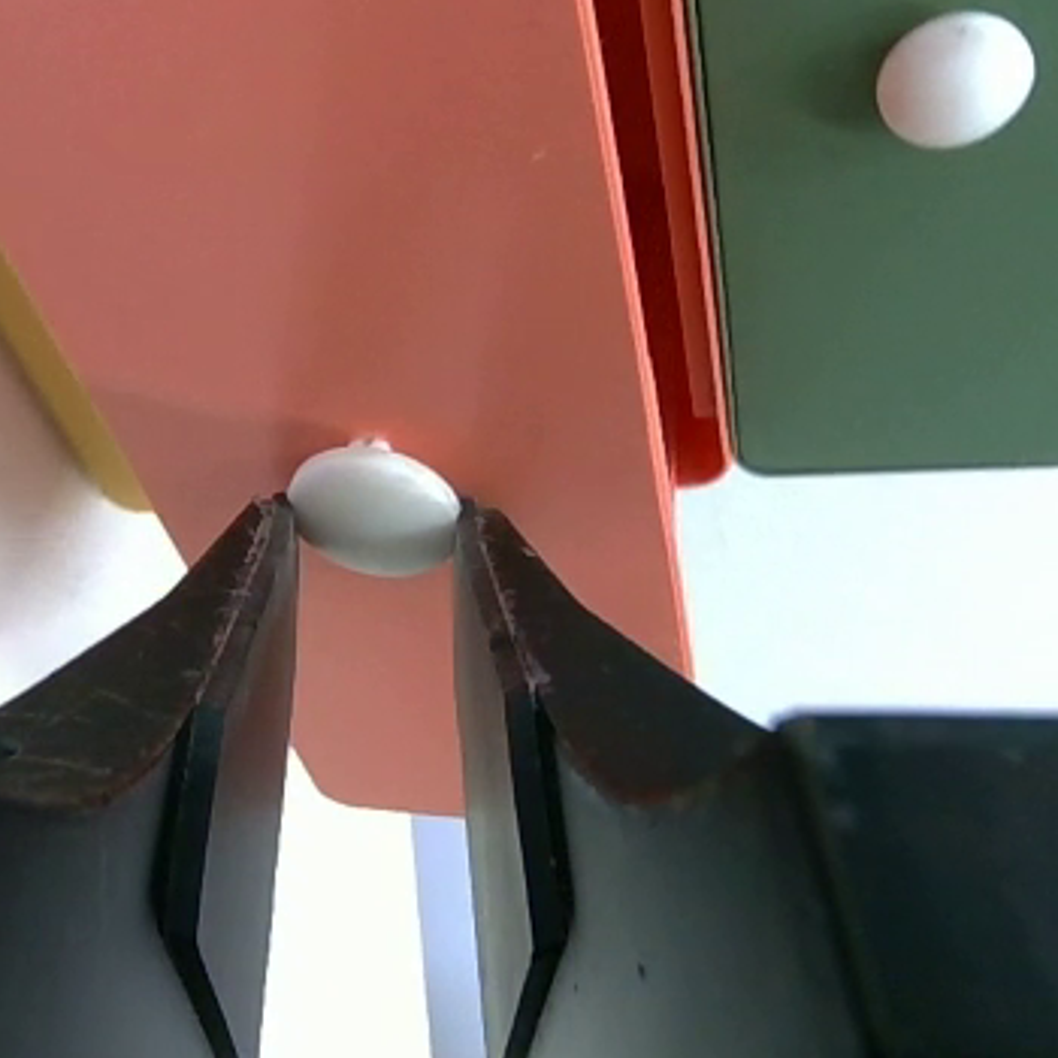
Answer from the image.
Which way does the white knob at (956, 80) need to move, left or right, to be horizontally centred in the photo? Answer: left
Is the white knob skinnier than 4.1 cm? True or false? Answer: true
